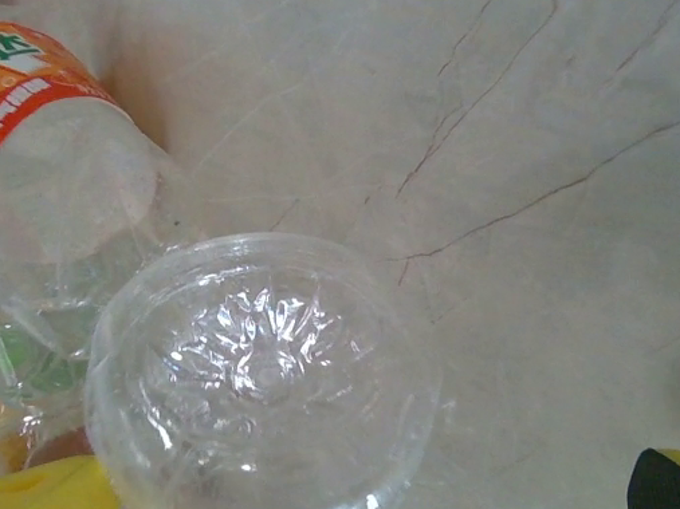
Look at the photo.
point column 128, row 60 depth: 6.7 in
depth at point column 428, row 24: 4.1 in
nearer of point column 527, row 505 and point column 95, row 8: Point column 527, row 505
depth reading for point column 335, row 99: 4.8 in
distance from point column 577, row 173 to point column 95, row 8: 6.1 in
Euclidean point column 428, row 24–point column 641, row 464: 3.5 in
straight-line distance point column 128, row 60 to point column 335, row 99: 3.3 in
